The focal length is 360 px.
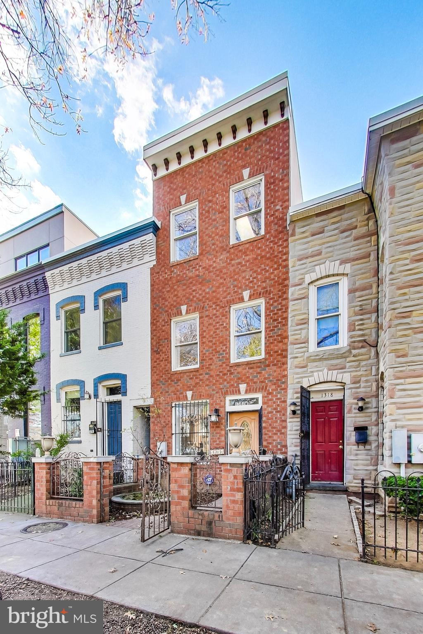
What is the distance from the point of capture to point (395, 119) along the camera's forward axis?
7.14m

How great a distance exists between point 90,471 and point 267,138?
9811 mm

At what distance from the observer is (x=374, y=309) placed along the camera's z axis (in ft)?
28.0

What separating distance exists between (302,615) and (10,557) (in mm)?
4200

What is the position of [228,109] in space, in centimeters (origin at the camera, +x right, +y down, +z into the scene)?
(52, -626, 1073)

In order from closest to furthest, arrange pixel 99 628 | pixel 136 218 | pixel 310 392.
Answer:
pixel 99 628
pixel 310 392
pixel 136 218

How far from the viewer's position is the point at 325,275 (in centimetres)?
923

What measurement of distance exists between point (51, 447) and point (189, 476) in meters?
4.02

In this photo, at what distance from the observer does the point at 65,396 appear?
45.3ft

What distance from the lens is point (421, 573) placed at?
4.18m

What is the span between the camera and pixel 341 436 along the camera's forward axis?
8828mm

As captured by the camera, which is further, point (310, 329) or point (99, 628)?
point (310, 329)

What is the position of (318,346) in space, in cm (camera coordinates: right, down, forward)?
(278, 75, 923)

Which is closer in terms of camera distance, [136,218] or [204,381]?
[204,381]

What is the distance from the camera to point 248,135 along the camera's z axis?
1073 centimetres

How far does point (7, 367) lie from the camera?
11.8 metres

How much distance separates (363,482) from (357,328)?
16.2 ft

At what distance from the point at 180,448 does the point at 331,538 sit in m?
6.21

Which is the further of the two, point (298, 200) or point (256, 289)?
point (298, 200)

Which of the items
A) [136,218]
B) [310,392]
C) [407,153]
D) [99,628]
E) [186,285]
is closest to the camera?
[99,628]

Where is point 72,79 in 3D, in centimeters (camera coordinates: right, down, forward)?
(-155, -265, 397)

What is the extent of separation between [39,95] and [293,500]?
22.2 ft

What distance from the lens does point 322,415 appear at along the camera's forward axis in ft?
30.1
